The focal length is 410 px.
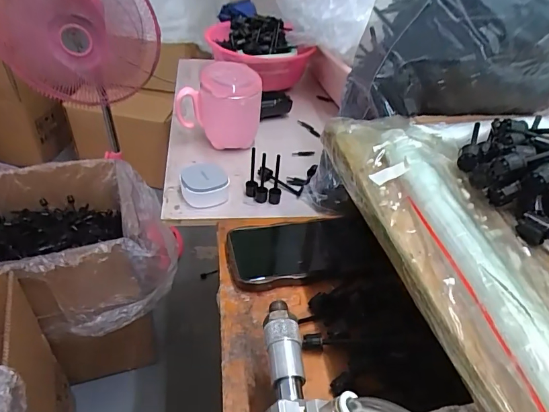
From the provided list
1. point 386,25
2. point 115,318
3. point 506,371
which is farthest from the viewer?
point 115,318

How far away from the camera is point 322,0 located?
2.047ft

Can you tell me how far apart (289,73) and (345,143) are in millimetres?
384

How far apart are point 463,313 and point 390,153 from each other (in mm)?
139

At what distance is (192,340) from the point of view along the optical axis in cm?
108.8

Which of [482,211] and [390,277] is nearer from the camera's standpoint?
[482,211]

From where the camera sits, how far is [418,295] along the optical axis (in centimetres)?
22.1

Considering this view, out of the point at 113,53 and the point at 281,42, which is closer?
the point at 281,42

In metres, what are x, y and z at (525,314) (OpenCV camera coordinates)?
(0.113, 0.050, 0.181)

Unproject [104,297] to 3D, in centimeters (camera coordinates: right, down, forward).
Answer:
(-35.3, 19.1, 82.1)

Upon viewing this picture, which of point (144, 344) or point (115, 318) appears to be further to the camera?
point (144, 344)

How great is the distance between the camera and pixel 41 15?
2.807 ft

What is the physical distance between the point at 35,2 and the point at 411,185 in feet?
2.907

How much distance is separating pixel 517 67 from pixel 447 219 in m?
0.197

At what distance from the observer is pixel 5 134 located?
1.601 m

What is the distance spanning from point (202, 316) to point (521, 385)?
1098mm

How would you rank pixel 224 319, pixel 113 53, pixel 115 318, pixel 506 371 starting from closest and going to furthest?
pixel 506 371 < pixel 224 319 < pixel 115 318 < pixel 113 53

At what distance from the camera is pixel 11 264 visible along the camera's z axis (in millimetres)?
715

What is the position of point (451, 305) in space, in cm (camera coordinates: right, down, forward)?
(9.0, 5.1, 20.3)

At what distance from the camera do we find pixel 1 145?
63.53 inches

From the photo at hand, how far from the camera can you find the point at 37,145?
1.685m

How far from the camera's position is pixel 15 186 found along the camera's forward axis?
0.962 metres

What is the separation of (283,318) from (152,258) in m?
0.612
